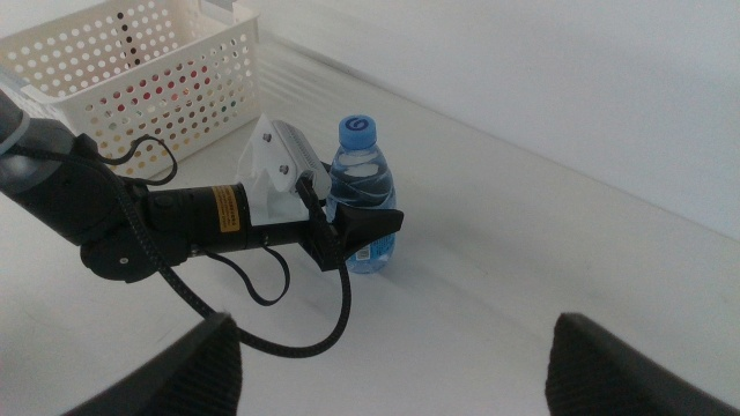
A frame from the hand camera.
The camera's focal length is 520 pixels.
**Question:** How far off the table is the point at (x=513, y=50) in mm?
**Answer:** 113 mm

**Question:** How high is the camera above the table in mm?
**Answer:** 418 mm

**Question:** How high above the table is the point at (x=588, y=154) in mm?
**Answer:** 21 mm

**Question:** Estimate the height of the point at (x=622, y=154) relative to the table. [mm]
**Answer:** 39 mm

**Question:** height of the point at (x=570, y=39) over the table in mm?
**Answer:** 148 mm

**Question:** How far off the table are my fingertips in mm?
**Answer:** 313 mm

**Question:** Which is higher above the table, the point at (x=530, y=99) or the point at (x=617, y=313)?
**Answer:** the point at (x=530, y=99)

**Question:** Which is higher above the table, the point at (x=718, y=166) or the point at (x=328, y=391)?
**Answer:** the point at (x=718, y=166)

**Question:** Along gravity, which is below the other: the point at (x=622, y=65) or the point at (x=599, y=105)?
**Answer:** the point at (x=599, y=105)

